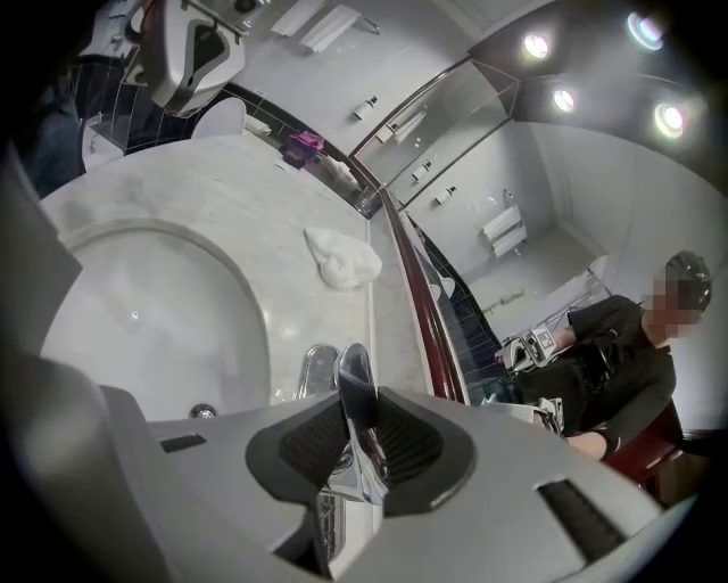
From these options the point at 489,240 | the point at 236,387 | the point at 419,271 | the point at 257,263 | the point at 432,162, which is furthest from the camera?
the point at 489,240

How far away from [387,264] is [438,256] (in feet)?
4.133

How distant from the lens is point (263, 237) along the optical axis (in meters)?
0.260

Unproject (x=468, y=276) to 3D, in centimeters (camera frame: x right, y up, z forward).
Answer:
(105.6, 19.8, 160.7)

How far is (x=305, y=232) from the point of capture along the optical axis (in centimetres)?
35.0

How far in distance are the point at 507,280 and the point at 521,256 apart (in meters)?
0.284

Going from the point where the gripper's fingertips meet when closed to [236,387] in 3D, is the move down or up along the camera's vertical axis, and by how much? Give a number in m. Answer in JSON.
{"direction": "down", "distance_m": 0.038}

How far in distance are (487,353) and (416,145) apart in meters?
2.129

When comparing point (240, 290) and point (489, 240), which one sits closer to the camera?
point (240, 290)

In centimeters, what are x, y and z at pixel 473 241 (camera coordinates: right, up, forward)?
(96.1, 47.5, 133.9)

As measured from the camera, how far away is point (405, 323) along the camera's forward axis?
27.1cm

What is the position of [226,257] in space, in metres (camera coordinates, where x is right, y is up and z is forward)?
(-0.190, 0.051, 0.194)

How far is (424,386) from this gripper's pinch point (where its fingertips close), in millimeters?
131

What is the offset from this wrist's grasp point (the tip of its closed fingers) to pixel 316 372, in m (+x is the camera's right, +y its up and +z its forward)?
(-0.054, -0.045, 0.094)

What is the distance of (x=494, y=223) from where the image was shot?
3.777 ft

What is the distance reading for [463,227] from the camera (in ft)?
4.111

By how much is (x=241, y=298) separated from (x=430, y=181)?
4.383 ft

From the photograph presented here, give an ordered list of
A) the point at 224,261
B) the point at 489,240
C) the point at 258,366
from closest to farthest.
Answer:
the point at 258,366 < the point at 224,261 < the point at 489,240

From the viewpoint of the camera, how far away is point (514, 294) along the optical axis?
1260 millimetres

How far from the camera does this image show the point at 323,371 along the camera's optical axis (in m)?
0.207

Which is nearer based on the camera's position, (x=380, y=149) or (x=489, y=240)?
(x=380, y=149)

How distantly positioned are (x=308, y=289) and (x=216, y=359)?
0.553 ft

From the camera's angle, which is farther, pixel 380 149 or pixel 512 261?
pixel 512 261

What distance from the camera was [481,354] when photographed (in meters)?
1.655

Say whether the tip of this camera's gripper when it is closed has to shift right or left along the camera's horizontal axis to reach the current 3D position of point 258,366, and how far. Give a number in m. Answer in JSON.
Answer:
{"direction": "left", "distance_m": 0.110}

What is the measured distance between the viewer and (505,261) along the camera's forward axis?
142.1cm

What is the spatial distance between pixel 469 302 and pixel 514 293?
0.459 meters
